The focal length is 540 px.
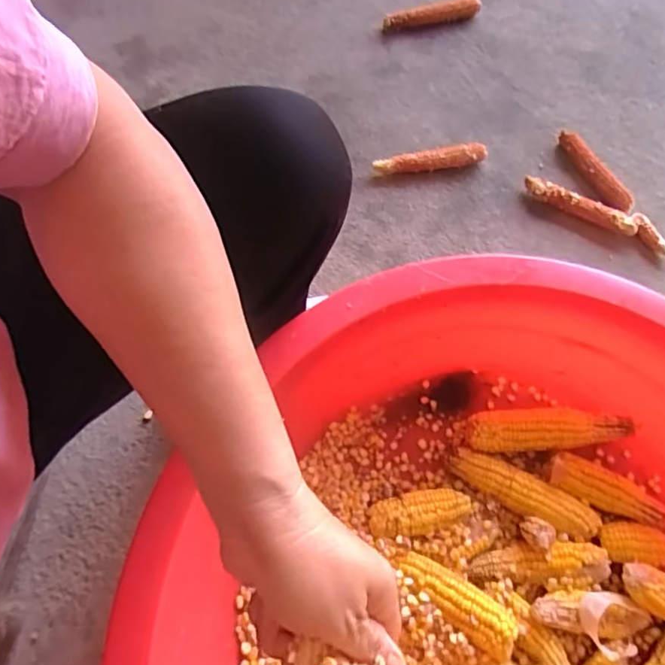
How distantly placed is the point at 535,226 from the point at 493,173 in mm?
111

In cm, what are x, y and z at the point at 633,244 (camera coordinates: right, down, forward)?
(45.3, -13.3, 77.9)

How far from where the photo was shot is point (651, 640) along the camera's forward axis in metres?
0.599

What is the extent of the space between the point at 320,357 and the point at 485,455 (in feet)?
0.788

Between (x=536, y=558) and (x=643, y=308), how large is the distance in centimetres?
29.4

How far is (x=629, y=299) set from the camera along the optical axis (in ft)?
1.856

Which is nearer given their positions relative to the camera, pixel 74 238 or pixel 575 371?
pixel 74 238

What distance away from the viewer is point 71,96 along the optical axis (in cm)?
23.5

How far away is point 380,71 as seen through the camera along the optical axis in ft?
2.893

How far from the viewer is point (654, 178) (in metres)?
0.830

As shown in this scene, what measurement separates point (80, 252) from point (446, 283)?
38.5 cm

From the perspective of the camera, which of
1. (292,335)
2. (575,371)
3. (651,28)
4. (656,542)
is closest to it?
(292,335)

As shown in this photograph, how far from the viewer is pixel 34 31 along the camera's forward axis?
0.216 meters

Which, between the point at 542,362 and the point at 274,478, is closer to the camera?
the point at 274,478

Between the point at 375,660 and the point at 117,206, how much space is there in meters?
0.255

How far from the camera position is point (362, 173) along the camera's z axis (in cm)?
81.9

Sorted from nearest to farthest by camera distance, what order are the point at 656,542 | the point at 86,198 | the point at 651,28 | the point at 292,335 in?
the point at 86,198
the point at 292,335
the point at 656,542
the point at 651,28

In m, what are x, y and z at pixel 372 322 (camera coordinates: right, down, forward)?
(0.043, -0.011, 0.570)

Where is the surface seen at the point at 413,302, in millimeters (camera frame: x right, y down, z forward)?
(86, -32, 572)

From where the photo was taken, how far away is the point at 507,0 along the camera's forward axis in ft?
3.177

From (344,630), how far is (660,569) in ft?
1.640

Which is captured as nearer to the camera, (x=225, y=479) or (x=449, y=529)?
(x=225, y=479)

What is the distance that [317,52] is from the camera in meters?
0.887
